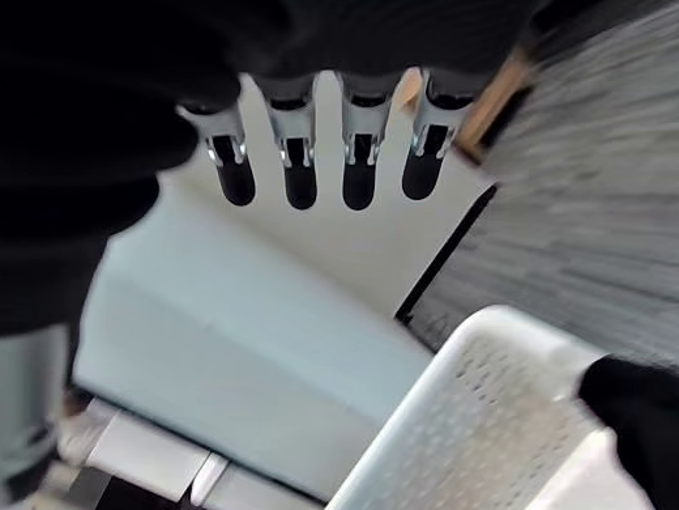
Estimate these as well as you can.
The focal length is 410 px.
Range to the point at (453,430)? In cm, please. 30.6 cm
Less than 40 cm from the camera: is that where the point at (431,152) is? yes
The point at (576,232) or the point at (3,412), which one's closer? the point at (3,412)
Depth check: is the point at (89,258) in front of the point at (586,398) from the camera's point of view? yes
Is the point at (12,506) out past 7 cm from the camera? yes
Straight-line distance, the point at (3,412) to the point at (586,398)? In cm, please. 23.1 cm
